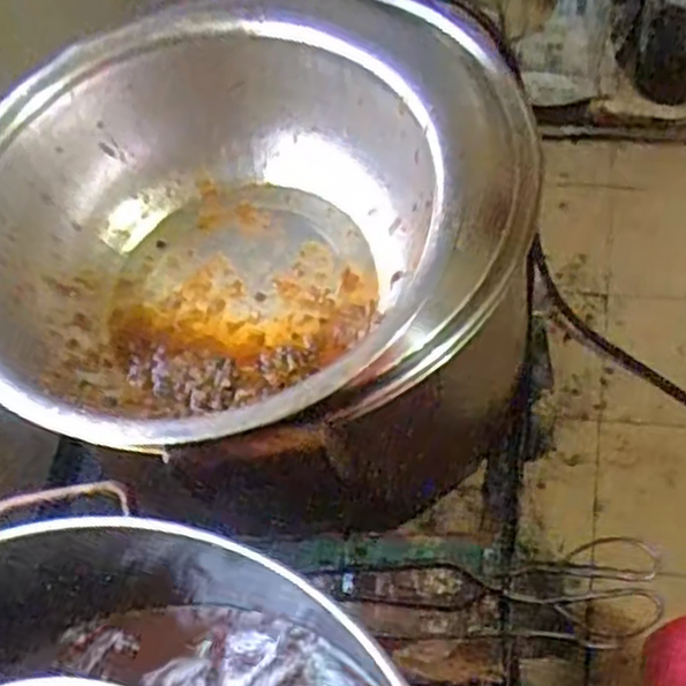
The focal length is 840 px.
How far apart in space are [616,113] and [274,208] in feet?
4.395

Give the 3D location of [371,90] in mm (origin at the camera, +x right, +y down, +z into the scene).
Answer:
(24, -175, 627)

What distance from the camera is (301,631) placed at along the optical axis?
0.643m

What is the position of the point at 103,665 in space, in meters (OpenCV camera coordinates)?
(-0.188, 0.257, 0.665)

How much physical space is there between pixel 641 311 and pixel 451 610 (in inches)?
46.64

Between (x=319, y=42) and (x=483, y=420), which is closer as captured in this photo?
(x=319, y=42)

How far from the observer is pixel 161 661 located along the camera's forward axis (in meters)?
0.664

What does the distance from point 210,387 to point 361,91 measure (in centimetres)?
23.8

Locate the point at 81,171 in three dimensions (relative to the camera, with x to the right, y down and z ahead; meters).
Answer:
(-0.189, -0.122, 0.679)

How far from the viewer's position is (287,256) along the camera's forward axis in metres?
0.663

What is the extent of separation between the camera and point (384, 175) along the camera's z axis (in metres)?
0.639

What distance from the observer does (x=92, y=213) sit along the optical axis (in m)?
0.688

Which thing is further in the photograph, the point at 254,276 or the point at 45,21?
the point at 45,21

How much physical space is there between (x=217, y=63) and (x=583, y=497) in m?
1.065

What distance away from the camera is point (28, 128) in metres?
0.637

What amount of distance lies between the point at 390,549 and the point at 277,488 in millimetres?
120

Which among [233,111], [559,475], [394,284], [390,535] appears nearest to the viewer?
[394,284]

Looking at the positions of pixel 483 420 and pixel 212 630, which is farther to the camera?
pixel 483 420

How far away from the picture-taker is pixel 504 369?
5.103 feet

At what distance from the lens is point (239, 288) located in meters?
0.659

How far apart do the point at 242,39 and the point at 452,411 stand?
98.5 centimetres

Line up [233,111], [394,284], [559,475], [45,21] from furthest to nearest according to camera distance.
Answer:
[559,475], [45,21], [233,111], [394,284]

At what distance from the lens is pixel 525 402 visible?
155.1 cm
